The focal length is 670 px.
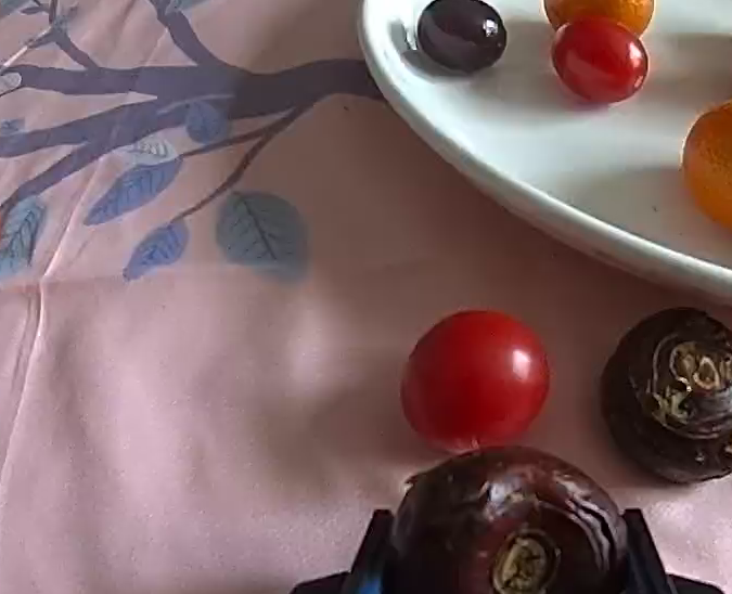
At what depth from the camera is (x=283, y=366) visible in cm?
16.4

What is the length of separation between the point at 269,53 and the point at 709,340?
196 millimetres

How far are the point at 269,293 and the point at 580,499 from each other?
0.106 metres

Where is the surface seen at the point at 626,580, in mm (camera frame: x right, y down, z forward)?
(42, 47, 98)

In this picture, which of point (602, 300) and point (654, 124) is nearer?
point (602, 300)

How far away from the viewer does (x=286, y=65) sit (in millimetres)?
244

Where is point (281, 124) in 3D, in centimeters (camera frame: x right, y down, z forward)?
(-3.0, -5.9, 22.3)

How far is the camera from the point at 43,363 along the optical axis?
0.172 metres

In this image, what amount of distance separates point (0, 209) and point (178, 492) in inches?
5.46

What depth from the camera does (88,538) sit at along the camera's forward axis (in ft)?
0.461

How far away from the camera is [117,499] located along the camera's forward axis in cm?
14.6

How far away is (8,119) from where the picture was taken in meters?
0.256

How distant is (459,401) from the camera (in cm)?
13.0

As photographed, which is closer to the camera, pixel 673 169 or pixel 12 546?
pixel 12 546

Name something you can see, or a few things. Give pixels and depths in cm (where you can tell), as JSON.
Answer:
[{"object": "dark water chestnut", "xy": [511, 558]}, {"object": "worktop", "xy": [72, 482], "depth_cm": 14.9}, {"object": "white plate", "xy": [505, 136], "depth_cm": 20.0}, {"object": "red tomato", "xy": [475, 379], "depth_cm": 13.1}]

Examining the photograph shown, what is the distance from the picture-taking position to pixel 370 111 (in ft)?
0.723

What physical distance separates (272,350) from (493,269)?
0.204 ft

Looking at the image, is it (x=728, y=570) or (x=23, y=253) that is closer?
(x=728, y=570)
